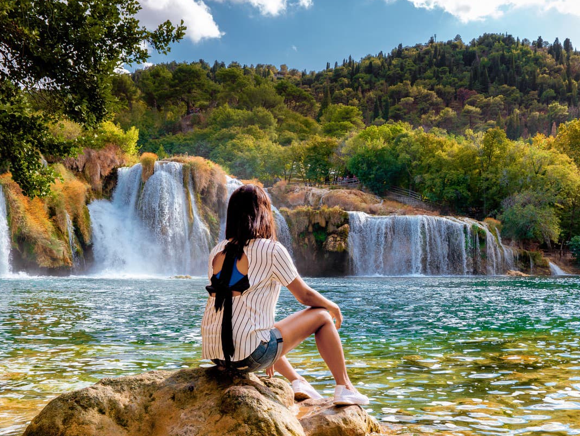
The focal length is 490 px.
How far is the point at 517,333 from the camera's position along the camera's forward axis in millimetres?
9835

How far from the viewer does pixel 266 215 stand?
3559 millimetres

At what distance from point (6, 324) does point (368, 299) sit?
36.2 ft

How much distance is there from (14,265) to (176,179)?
11271mm

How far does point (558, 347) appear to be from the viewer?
824 cm

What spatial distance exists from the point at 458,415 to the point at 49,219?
93.1ft

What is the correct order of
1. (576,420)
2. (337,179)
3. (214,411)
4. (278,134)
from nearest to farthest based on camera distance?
(214,411) → (576,420) → (337,179) → (278,134)

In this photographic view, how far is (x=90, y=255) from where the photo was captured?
102 ft

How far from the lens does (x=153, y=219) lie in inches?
1306

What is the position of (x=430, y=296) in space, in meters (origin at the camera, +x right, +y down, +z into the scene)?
(5.40, 3.03, 18.51)

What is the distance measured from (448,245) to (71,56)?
104 ft

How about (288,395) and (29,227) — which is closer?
(288,395)

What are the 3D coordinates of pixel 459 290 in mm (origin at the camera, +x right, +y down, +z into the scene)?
(7486, 3218, 21186)

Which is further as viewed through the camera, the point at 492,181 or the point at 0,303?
the point at 492,181

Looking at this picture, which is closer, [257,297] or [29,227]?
[257,297]

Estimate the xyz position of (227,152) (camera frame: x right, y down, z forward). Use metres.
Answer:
(-7.85, -8.29, 61.77)

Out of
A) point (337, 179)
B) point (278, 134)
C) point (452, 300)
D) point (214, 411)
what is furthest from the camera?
point (278, 134)

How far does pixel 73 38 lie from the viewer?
26.3ft

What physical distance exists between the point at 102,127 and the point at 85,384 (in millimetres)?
5497

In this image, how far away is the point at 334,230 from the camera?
1405 inches

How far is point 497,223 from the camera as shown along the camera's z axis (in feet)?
129

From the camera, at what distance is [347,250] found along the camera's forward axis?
116 feet

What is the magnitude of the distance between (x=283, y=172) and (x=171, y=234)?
27255 millimetres
